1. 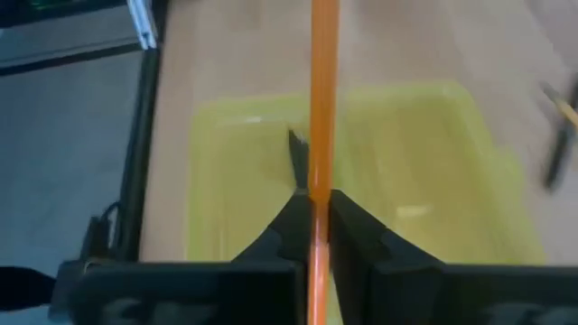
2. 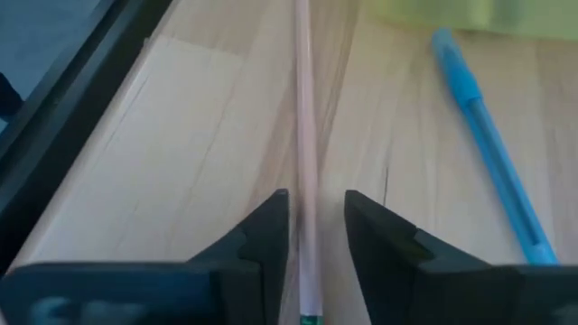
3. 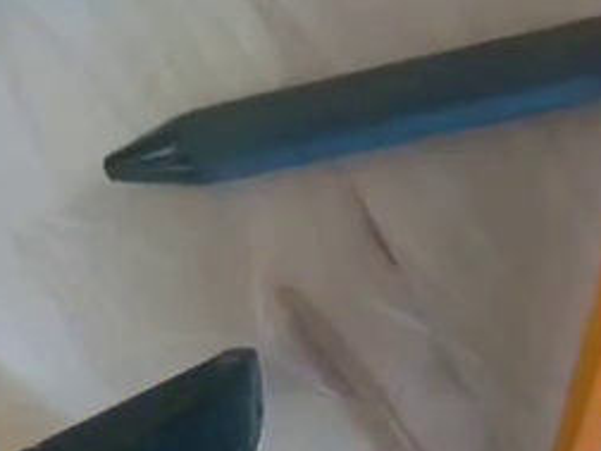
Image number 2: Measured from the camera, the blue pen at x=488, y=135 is 12.0 centimetres away.
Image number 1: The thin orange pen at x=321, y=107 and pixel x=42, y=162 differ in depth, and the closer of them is the thin orange pen at x=321, y=107.
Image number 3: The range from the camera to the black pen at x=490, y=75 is 8.7 centimetres.
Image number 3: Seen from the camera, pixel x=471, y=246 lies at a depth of 9.6 centimetres.
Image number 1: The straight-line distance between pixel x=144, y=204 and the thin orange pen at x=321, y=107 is 28.4 centimetres.
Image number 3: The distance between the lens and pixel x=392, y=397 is 10.4 centimetres.
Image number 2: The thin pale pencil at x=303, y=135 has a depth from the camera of 11.7 centimetres.
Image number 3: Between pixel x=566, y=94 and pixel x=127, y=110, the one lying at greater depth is pixel x=127, y=110.
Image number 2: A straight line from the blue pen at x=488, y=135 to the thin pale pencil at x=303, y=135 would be 7.7 centimetres long.
